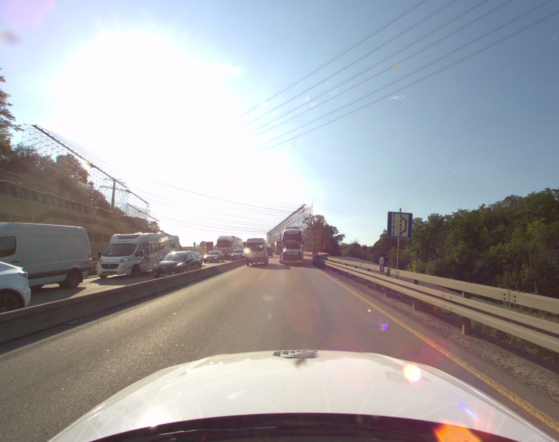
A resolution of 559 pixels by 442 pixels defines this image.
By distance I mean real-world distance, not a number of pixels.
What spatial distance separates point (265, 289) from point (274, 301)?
2436 millimetres

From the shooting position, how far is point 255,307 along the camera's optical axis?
282 inches

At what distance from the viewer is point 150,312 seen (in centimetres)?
692

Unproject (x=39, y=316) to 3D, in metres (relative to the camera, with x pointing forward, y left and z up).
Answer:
(5.50, 4.72, -1.86)

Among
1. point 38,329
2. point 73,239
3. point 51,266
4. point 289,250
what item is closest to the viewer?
point 38,329

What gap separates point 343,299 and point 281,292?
242 cm

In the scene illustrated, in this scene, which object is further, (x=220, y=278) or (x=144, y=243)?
(x=144, y=243)

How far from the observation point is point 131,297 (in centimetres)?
856

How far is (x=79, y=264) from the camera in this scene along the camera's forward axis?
12.4 meters

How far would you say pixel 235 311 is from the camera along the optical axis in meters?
6.70

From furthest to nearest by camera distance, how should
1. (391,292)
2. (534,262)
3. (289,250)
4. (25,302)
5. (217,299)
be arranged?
(534,262)
(289,250)
(391,292)
(217,299)
(25,302)

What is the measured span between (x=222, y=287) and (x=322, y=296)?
186 inches

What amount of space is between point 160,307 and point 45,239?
6.82 metres

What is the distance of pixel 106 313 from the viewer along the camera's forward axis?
709 centimetres

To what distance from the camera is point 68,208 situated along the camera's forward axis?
72.0 metres

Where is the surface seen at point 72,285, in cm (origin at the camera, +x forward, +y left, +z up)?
(1212, 893, -276)

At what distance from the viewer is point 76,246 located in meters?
12.4

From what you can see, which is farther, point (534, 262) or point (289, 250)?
point (534, 262)

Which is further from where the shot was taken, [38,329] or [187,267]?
[187,267]

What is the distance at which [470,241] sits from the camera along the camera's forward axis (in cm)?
7083

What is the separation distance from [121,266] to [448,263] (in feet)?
228

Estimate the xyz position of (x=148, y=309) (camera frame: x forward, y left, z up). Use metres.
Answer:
(7.39, 3.53, -2.36)

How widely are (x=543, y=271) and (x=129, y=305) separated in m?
67.0
